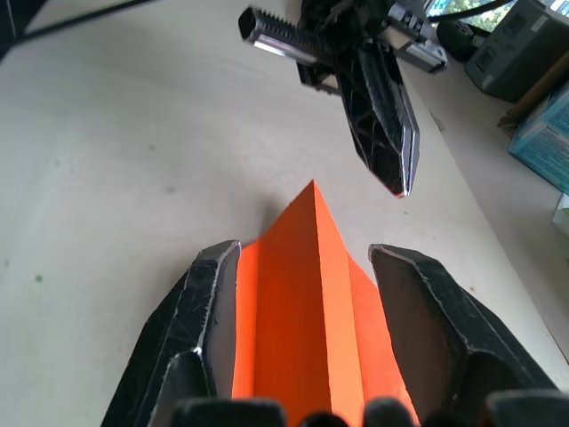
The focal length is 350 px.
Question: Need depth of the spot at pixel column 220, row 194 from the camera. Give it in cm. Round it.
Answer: 21 centimeters.

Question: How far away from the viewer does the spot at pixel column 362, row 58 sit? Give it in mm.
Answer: 163 millimeters.

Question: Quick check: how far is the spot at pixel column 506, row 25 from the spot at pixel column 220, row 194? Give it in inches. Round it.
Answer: 20 inches.

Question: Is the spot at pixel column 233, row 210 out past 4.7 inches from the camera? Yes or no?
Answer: Yes.

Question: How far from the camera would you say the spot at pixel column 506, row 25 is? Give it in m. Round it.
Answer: 0.48 meters.

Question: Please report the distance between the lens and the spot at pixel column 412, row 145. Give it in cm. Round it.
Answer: 15 centimeters.

